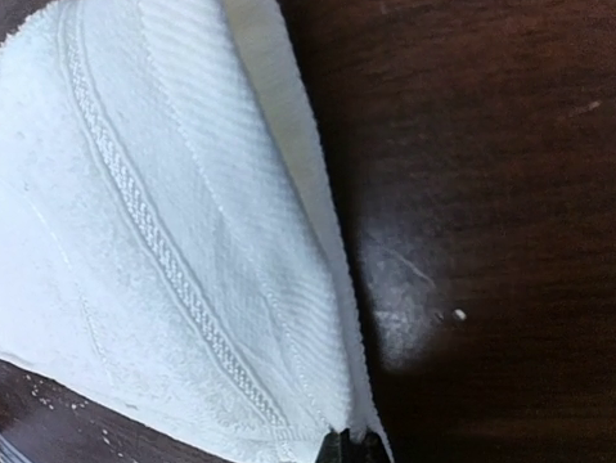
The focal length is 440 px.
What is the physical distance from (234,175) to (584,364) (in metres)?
0.073

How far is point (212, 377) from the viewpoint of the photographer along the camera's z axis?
10.6cm

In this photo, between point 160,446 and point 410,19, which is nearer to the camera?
point 410,19

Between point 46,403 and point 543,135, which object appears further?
point 46,403

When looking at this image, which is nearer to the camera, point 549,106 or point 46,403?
point 549,106

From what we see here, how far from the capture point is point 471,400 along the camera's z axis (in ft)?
0.258

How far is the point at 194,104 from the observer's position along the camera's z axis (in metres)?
0.076

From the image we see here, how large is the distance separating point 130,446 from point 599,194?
0.626 feet

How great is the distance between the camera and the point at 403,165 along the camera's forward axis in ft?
0.237

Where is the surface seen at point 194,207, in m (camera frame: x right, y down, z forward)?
(-0.023, -0.005, 0.088)

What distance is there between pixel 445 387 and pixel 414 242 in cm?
3.1

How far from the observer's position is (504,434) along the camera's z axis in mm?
77

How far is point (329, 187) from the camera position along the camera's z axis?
0.264 ft

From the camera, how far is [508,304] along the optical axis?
70 millimetres

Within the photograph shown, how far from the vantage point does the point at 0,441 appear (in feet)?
1.229

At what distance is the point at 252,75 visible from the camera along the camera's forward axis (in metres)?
0.071

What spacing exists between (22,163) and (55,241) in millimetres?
27

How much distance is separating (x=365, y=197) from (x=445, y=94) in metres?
0.023

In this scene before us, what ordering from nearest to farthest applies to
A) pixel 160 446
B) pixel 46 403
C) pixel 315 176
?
1. pixel 315 176
2. pixel 160 446
3. pixel 46 403

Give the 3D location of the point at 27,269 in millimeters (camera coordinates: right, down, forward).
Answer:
(-108, 15, 144)

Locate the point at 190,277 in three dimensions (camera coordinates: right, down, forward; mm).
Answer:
(-26, 10, 95)

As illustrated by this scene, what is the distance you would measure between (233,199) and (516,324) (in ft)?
0.187

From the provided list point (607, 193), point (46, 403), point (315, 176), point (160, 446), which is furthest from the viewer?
point (46, 403)
